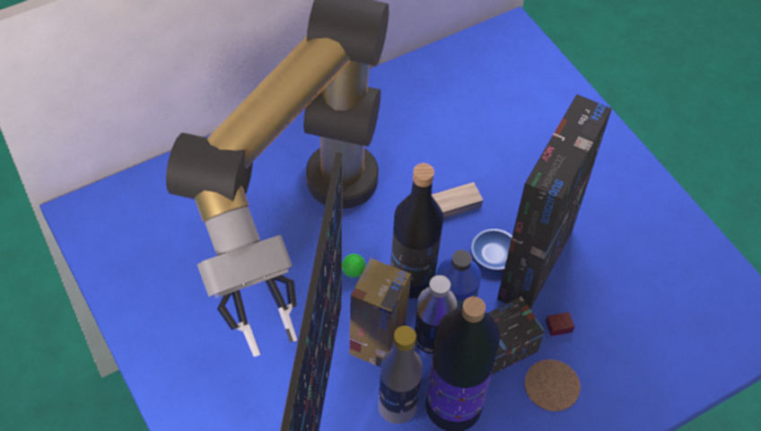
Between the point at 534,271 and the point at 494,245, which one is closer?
the point at 534,271

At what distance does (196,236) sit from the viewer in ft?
6.096

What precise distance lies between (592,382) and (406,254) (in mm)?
360

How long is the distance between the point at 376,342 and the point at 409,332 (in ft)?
0.564

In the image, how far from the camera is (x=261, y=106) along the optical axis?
1623mm

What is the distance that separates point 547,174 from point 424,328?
0.313 metres

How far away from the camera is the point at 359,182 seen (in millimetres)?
1890

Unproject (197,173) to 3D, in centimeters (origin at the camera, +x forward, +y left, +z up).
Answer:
(161.2, 27.0, 6.2)

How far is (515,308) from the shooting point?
5.625 ft

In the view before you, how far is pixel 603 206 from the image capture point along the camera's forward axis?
75.66 inches

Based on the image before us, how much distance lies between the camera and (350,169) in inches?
72.85

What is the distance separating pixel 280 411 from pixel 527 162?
2.121ft

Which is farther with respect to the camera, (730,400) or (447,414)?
(730,400)

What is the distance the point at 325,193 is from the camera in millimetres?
1875

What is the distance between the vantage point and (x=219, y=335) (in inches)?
69.03

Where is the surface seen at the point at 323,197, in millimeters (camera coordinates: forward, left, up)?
(1883, 98, 30)

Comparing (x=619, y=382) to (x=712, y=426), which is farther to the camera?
(x=712, y=426)
